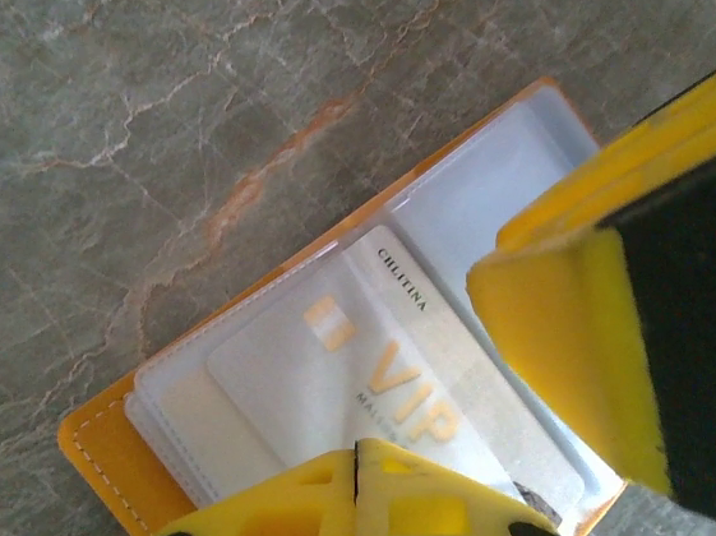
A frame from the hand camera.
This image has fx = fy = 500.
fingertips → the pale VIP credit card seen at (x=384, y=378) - 25mm
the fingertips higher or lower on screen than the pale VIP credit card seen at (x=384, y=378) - lower
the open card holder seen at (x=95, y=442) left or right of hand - left
